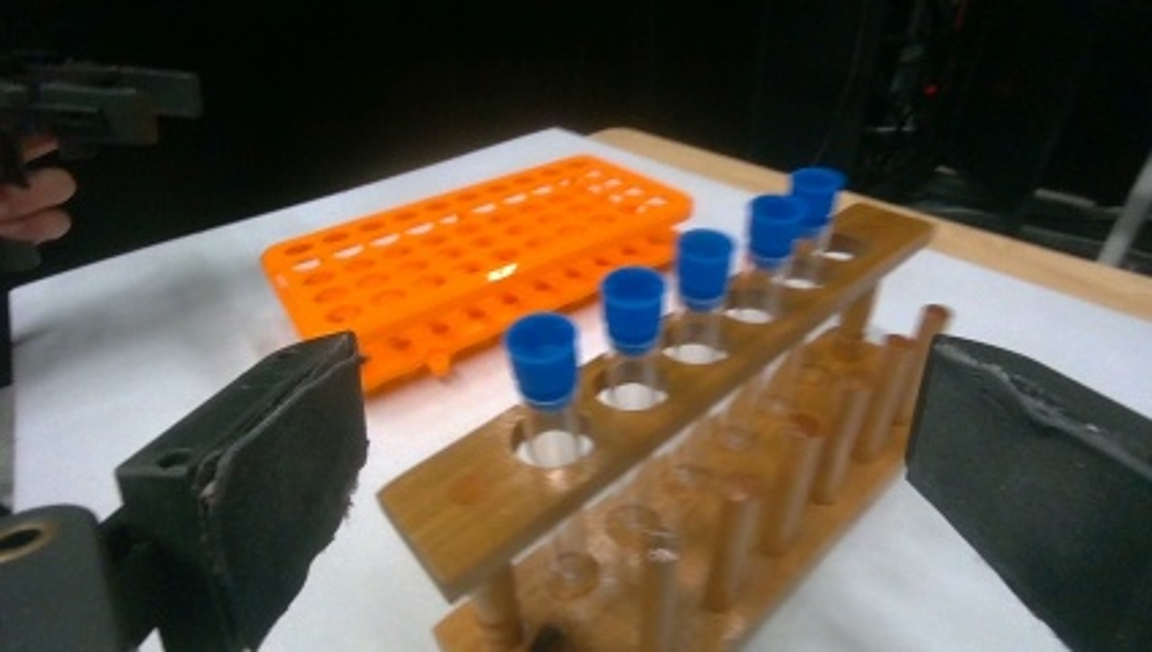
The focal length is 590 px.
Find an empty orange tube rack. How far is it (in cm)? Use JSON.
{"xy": [476, 256], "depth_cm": 32.8}
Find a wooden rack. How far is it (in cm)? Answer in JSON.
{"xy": [653, 449], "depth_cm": 16.2}
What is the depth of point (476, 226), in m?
0.361
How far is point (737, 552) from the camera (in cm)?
16.8
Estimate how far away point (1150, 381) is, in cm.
28.2
